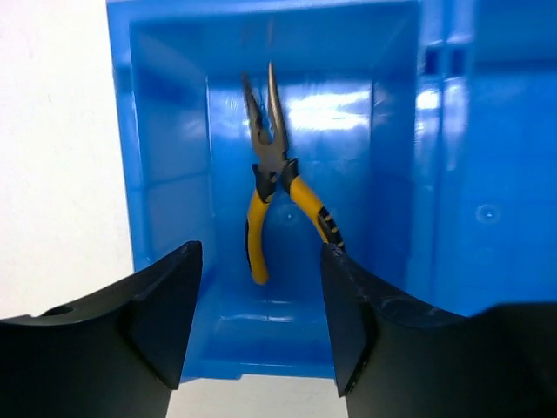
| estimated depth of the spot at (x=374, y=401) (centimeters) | 7.5 |
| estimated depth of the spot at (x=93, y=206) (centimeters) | 29.8 |
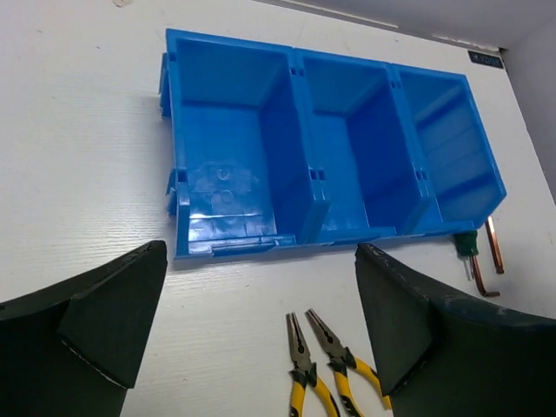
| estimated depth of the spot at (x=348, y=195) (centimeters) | 52.0 |
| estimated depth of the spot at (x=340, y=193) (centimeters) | 51.5 |
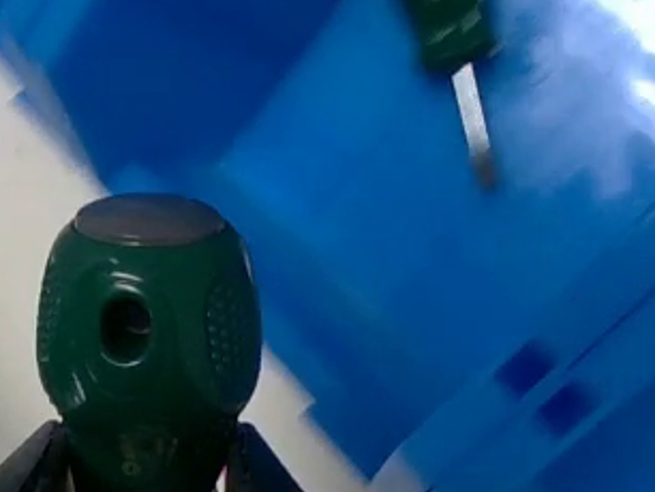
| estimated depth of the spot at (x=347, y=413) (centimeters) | 24.3 |
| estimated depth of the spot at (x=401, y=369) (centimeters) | 28.5 |
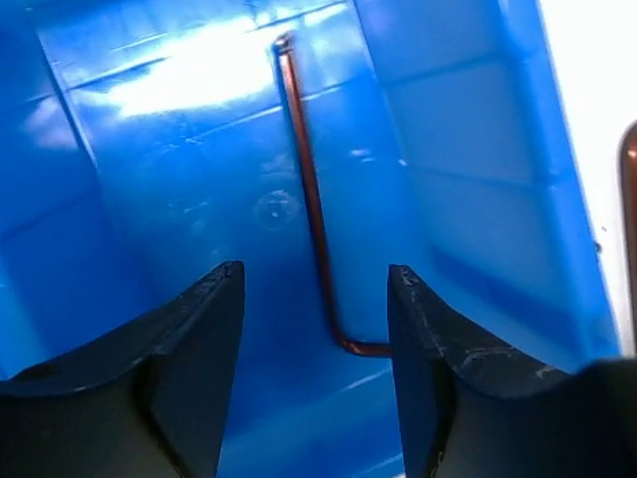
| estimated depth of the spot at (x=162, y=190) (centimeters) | 22.7 |
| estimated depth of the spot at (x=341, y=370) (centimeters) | 25.9 |
